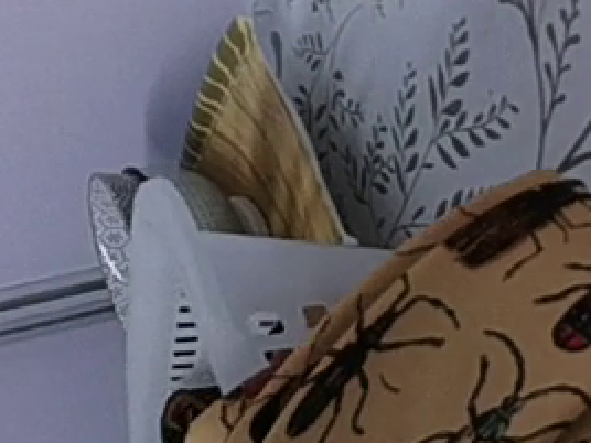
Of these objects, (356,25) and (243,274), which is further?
(356,25)

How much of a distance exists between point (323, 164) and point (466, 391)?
250 mm

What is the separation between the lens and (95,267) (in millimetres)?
565

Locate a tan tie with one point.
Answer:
(422, 415)

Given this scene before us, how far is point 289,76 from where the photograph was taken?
0.36 metres

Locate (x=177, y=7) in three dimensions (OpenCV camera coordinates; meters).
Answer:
(-0.069, -0.120, 0.413)

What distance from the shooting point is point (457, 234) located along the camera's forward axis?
112 millimetres

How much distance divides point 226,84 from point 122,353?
278 millimetres

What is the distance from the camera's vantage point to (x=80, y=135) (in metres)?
0.46

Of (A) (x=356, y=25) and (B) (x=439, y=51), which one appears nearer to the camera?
(B) (x=439, y=51)

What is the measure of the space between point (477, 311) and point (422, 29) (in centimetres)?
16.7

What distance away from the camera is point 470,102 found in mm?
231

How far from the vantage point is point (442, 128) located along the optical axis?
249 mm

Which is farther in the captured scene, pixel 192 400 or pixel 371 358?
pixel 192 400

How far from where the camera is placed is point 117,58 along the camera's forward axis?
426 mm

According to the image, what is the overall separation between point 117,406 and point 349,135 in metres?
0.32

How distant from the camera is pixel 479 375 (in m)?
0.10

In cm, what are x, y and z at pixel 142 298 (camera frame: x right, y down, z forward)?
(-4.8, 2.4, 23.3)
